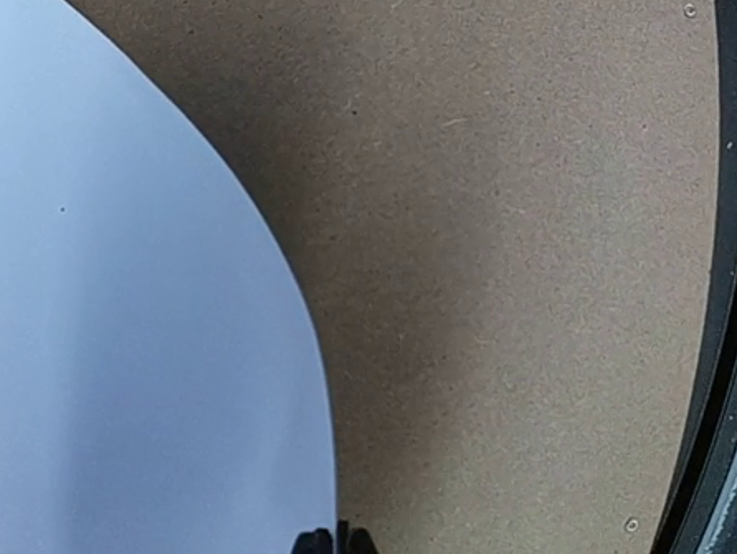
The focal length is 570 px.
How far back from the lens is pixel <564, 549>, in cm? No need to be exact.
17 cm.
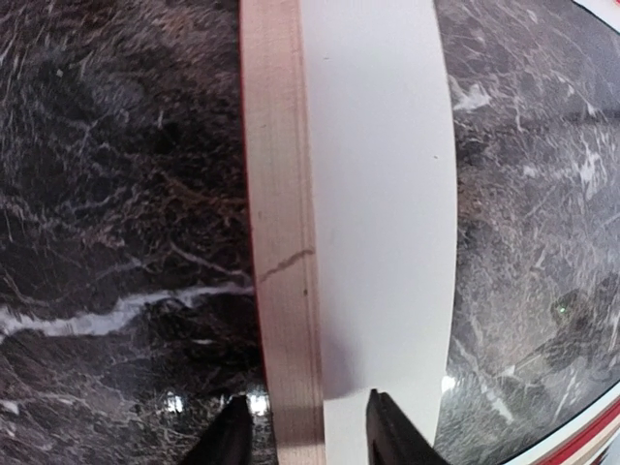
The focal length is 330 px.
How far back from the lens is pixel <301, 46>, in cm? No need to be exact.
9 cm.
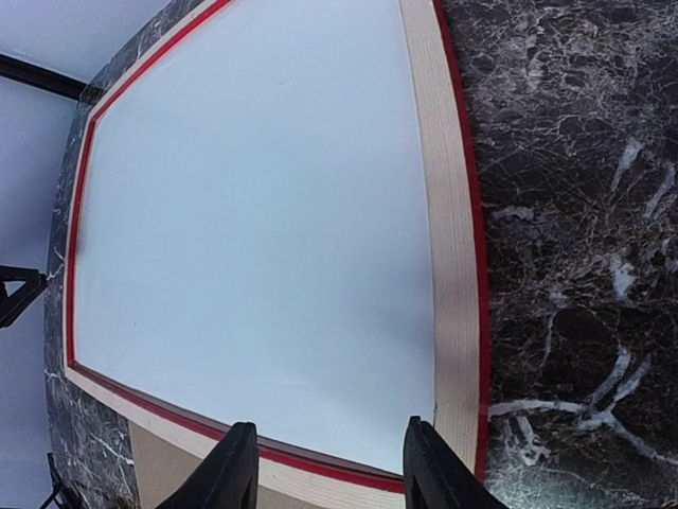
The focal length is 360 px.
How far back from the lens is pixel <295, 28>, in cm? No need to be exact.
19 cm.
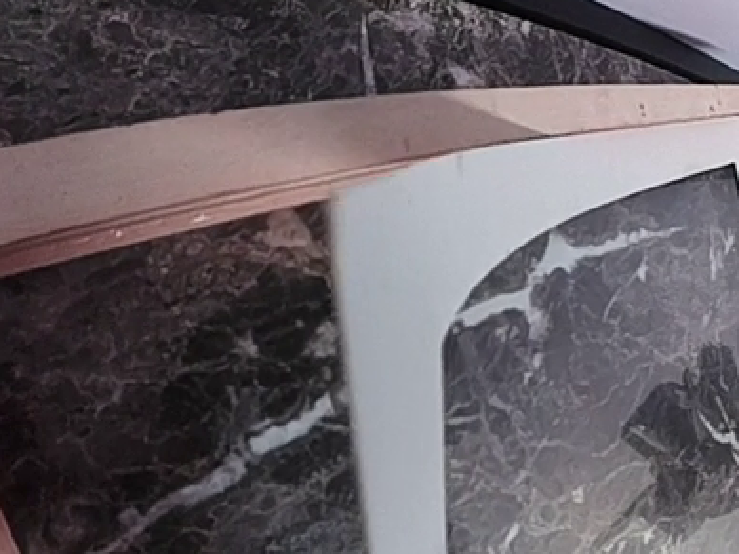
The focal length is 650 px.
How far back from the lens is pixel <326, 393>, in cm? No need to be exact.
15 cm.
